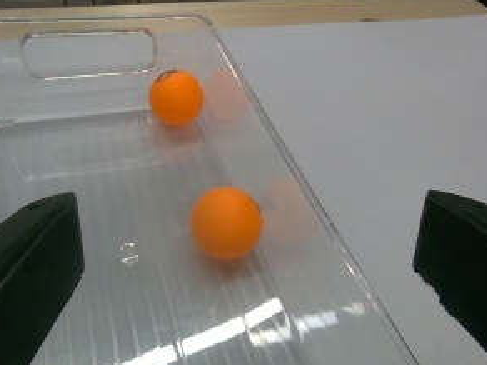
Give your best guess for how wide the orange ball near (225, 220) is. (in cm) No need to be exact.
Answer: Roughly 4 cm.
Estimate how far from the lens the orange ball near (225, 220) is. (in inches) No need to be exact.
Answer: That's 7 in.
